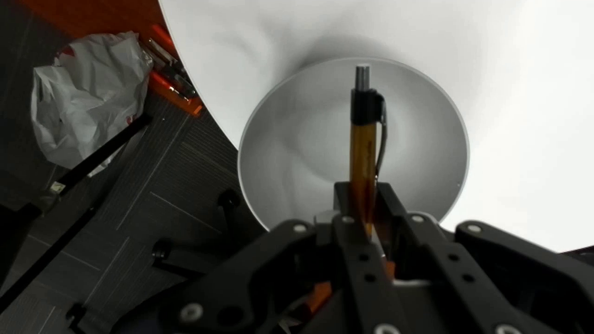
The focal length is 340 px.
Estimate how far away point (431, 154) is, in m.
0.285
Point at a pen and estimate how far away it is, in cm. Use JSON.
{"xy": [363, 144], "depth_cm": 14.4}
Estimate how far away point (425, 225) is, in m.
0.124
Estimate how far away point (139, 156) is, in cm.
118.0
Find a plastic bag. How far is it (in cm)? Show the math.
Location: (92, 97)
Opposite edges: (34, 131), (147, 53)
Size in pixels = √((147 − 34)² + (131 − 53)²) = 137 px
Physical size ≈ 33.8 cm
Depth = focal length × physical size / size in pixels = 340 × 33.8 / 137 = 83.9 cm
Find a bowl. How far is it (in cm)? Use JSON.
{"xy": [301, 138], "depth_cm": 30.9}
